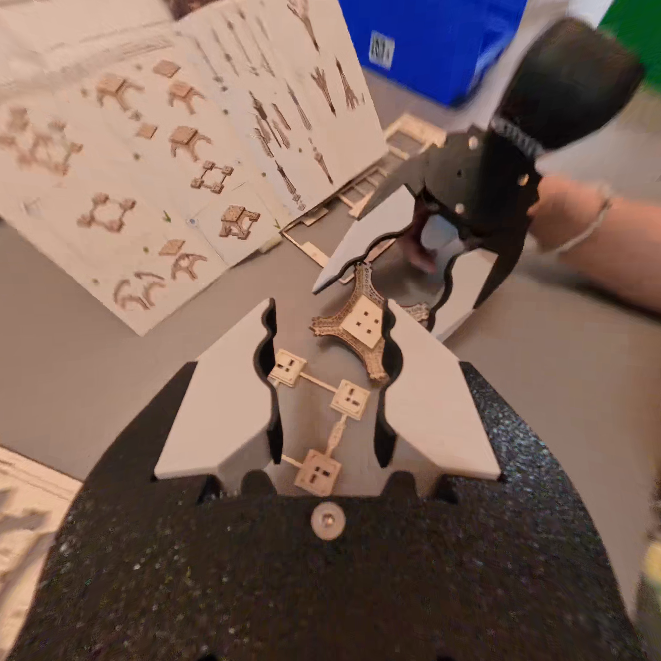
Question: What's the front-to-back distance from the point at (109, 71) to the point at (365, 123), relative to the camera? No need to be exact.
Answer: 12 centimetres.

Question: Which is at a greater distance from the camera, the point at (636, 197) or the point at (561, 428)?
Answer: The point at (636, 197).

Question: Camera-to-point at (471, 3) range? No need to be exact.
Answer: 47 centimetres.

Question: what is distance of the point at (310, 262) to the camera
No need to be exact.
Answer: 28 centimetres.

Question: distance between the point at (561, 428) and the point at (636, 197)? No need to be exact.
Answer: 40 centimetres.

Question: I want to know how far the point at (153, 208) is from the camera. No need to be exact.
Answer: 22 centimetres.

